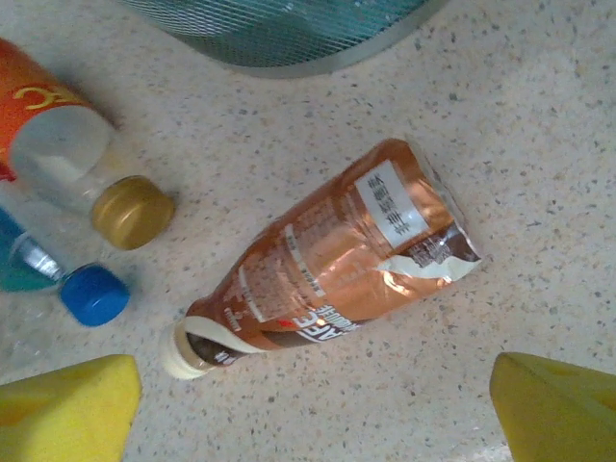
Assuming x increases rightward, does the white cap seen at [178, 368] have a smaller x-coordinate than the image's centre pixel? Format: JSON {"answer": "yes"}
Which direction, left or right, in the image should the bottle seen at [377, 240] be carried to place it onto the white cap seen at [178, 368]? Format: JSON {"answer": "left"}
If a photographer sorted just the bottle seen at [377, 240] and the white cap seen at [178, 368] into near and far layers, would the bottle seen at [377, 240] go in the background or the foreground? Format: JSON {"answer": "the foreground"}
